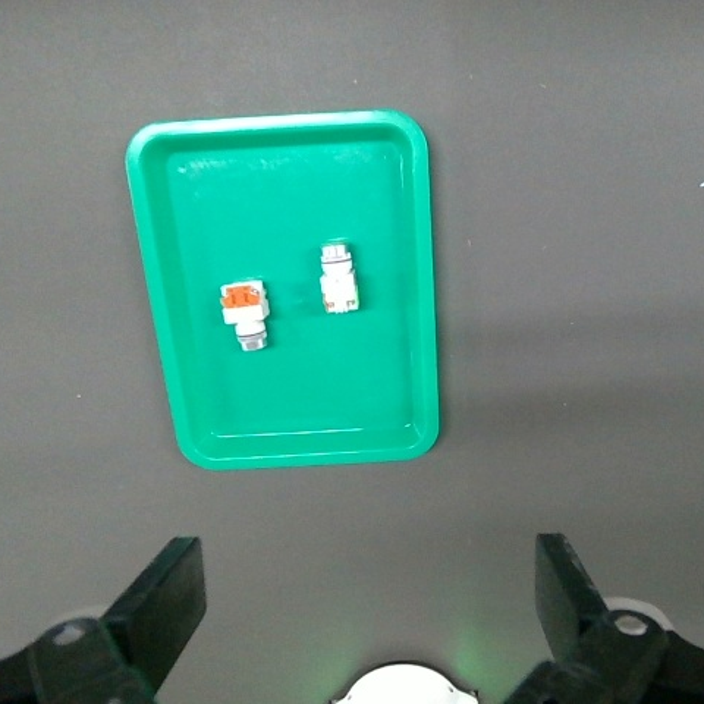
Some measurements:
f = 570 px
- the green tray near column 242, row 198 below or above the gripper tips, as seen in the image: above
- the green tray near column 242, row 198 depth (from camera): 52.7 centimeters
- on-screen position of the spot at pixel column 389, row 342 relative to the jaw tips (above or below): above
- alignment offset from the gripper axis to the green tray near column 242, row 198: 14.4 centimeters to the left, 17.8 centimeters up
